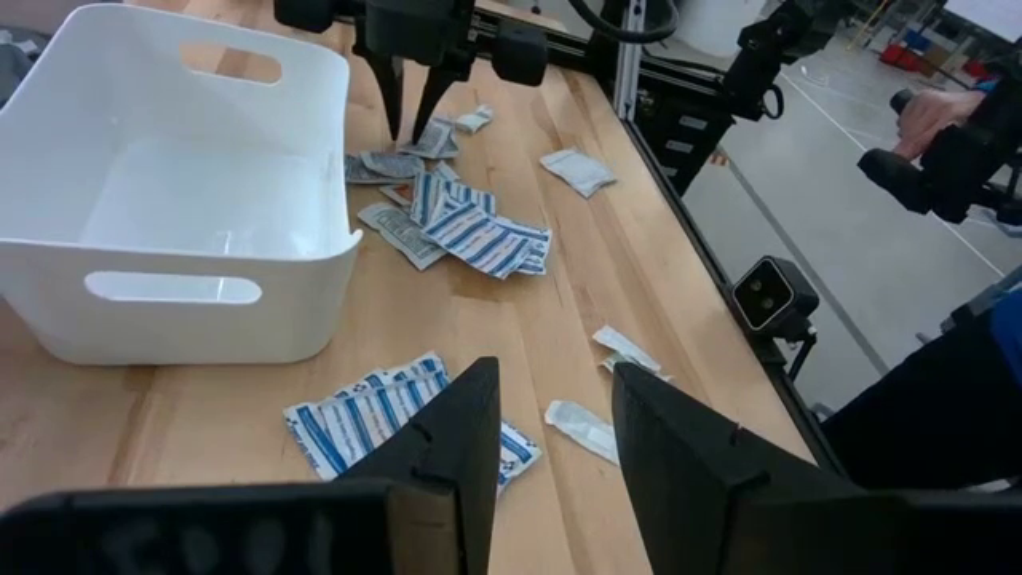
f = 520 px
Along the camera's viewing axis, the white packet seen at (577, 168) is 48.6 centimeters out.
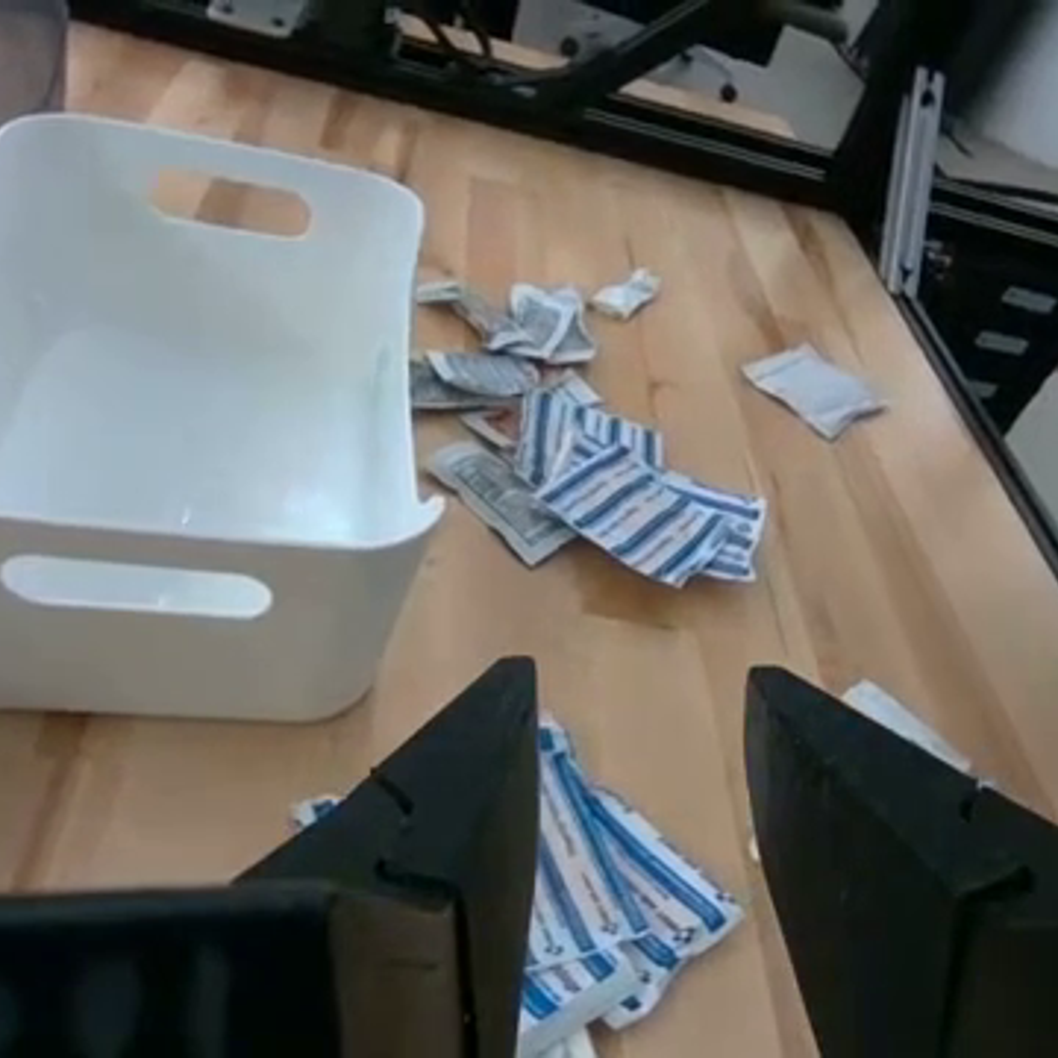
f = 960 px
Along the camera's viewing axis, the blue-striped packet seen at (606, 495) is 36.5 centimeters out.
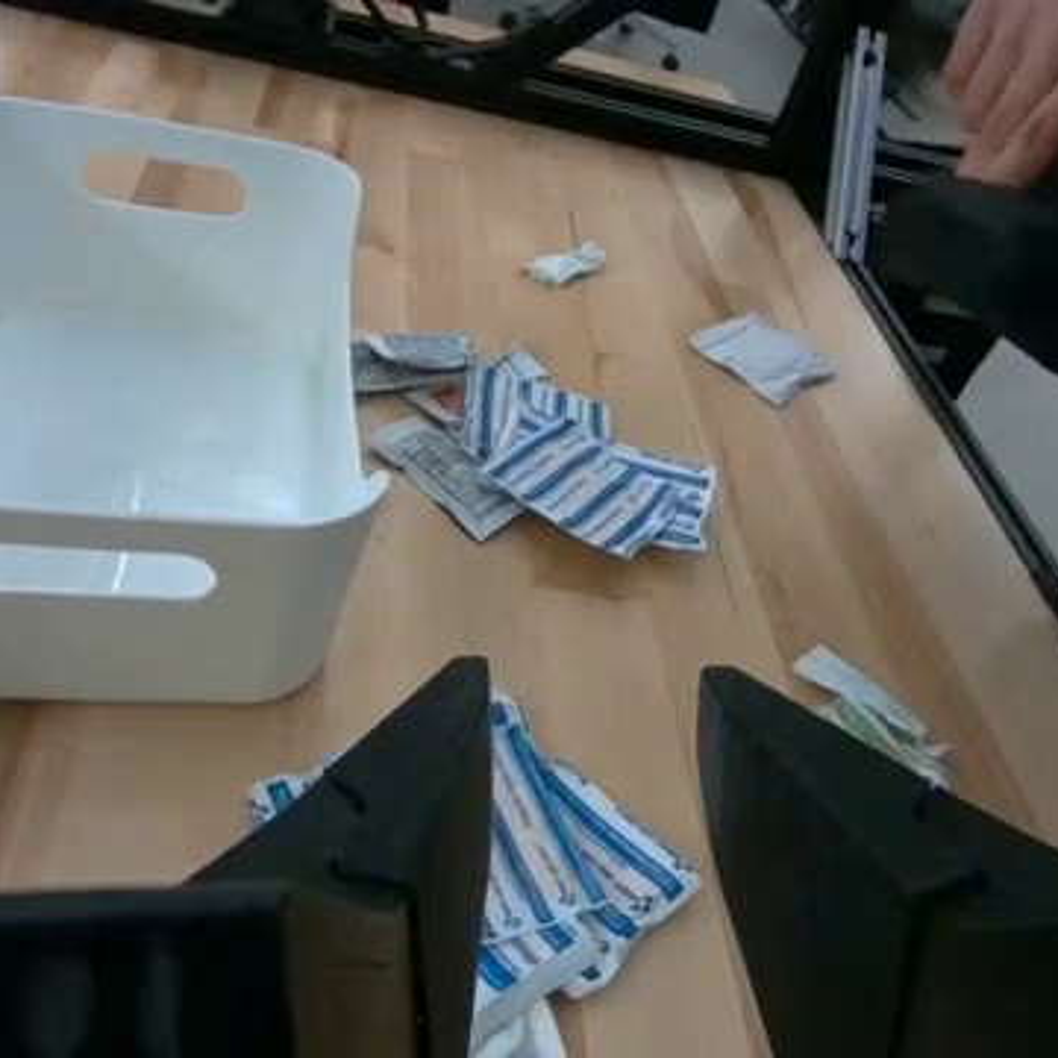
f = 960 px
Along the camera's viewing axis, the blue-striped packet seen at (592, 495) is 36.0 centimeters out.
